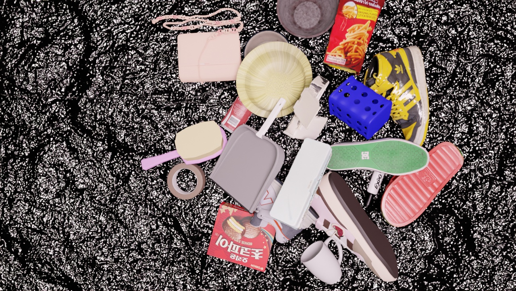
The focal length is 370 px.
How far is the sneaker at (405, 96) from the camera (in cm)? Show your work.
Opposite edges: (407, 46), (420, 145)
Real size across the view ≈ 23.2 cm
Size in the image = √((420 − 407)² + (145 − 46)²) = 100 px
Distance from the camera = focal length × real size / size in the image = 370 × 23.2 / 100 = 85.8 cm
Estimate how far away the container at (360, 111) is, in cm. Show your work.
Opposite edges: (334, 90), (384, 124)
Real size across the view ≈ 13.9 cm
Size in the image = √((384 − 334)² + (124 − 90)²) = 60 px
Distance from the camera = focal length × real size / size in the image = 370 × 13.9 / 60 = 85.7 cm
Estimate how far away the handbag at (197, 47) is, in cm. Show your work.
Opposite edges: (152, 23), (242, 23)
Real size across the view ≈ 21.0 cm
Size in the image = 242 − 152 = 90 px
Distance from the camera = focal length × real size / size in the image = 370 × 21.0 / 90 = 86.3 cm
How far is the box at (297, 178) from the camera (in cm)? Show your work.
Opposite edges: (320, 141), (283, 223)
Real size across the view ≈ 19.7 cm
Size in the image = √((320 − 283)² + (223 − 141)²) = 90 px
Distance from the camera = focal length × real size / size in the image = 370 × 19.7 / 90 = 81.0 cm
